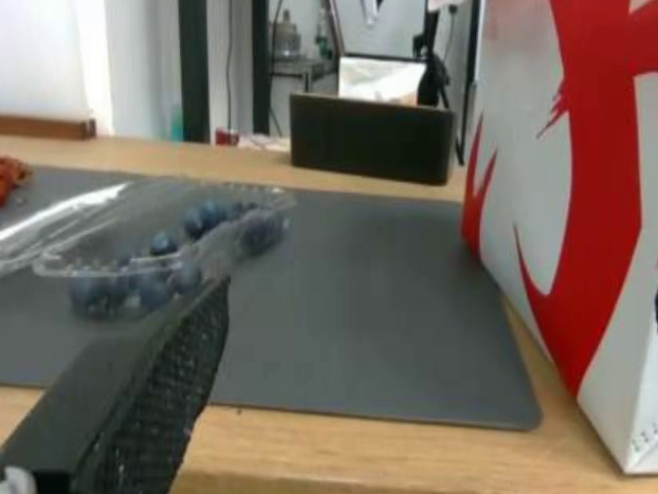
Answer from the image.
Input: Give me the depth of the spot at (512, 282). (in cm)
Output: 33cm
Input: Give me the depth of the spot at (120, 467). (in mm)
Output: 81mm
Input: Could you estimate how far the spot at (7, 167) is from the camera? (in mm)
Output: 564mm
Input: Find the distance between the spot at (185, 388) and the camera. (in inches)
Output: 4in
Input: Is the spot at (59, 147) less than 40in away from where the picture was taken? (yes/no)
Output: yes
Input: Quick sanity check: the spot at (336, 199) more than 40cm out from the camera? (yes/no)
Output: yes
